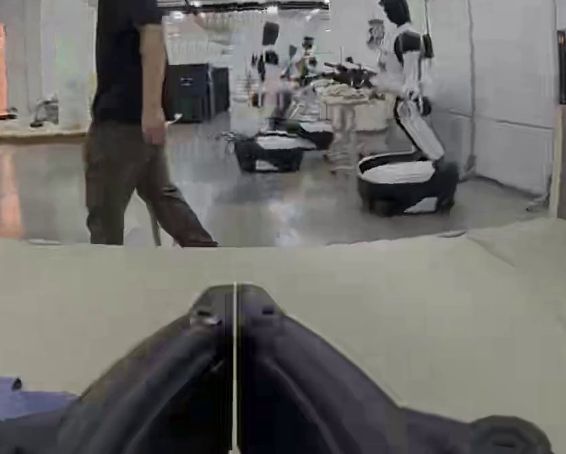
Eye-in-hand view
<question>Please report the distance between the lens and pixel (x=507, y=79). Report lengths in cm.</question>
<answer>264.4</answer>
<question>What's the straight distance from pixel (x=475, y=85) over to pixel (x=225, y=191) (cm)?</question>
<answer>245.4</answer>
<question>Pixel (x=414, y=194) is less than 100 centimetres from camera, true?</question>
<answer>No.</answer>
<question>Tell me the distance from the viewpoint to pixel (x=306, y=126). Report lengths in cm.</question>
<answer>486.2</answer>
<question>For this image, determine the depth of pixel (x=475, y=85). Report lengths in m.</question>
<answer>3.059</answer>
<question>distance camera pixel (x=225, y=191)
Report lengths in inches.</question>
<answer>134.1</answer>
